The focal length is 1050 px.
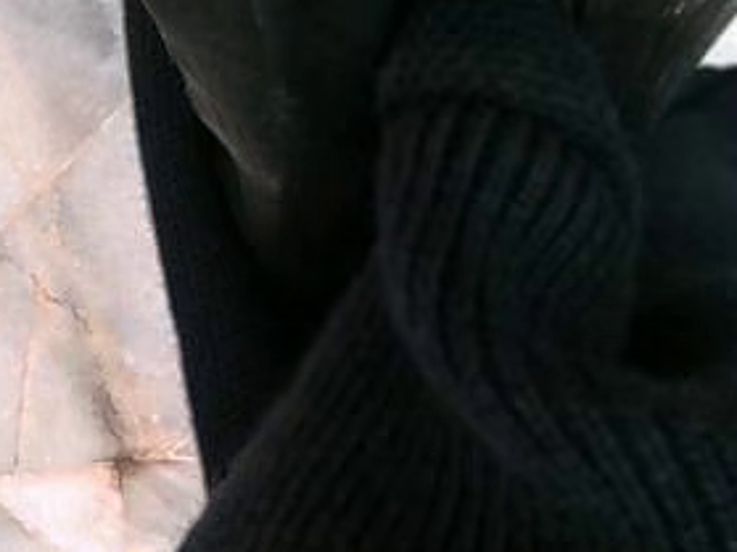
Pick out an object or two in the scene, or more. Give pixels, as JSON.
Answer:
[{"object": "collar", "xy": [611, 463]}]

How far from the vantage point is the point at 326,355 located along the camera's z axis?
2.60 inches

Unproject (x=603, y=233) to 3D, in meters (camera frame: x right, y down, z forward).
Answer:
(0.013, -0.002, 0.059)

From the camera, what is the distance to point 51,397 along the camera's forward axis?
89.6cm

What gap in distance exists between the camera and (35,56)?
808mm

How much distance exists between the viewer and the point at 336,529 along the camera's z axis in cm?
6.2

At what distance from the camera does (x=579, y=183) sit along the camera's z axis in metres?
0.058

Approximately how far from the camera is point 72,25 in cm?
80.2

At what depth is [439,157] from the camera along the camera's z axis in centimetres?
5.7

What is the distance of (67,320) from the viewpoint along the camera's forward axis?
0.878 meters
